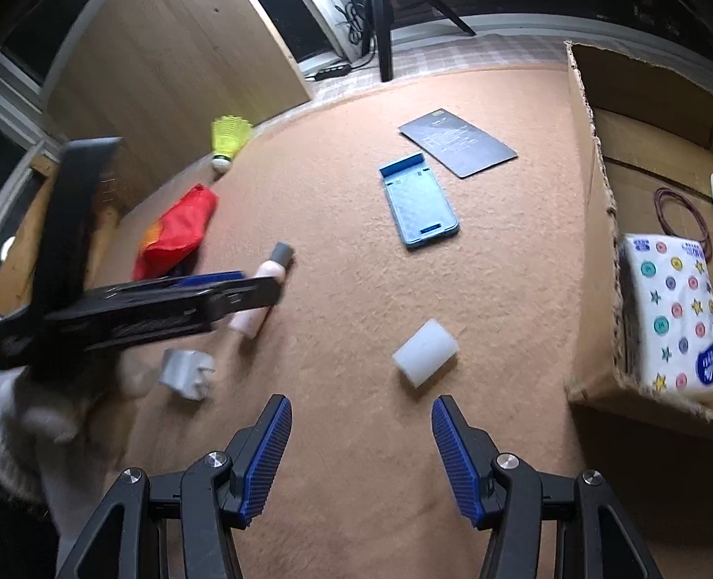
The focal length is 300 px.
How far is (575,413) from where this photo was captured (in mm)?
104

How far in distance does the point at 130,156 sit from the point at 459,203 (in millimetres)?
637

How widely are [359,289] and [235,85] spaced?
0.387m

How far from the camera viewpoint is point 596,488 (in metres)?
0.050

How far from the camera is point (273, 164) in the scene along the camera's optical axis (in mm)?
305

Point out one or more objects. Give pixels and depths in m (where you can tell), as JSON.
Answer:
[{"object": "blue case", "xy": [418, 204], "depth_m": 0.191}, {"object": "white cylinder", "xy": [425, 352], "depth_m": 0.138}, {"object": "bottle", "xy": [249, 320], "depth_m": 0.193}, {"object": "open cardboard box", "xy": [599, 203], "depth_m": 0.092}, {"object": "tissue pack", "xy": [670, 320]}]

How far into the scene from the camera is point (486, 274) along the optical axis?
154mm

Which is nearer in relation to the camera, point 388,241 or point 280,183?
point 388,241

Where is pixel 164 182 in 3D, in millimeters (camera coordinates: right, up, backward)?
(-395, 232, -511)

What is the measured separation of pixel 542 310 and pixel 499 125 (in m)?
0.159

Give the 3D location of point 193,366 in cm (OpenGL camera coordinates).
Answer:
(-12.3, -5.5, -19.8)

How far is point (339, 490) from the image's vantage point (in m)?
0.135

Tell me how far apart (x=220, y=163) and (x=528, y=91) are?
0.363 m

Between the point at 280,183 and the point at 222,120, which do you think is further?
the point at 222,120

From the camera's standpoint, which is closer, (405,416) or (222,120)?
(405,416)

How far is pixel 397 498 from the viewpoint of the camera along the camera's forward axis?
12.1 centimetres

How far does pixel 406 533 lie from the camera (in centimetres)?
11.0

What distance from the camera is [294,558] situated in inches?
4.83
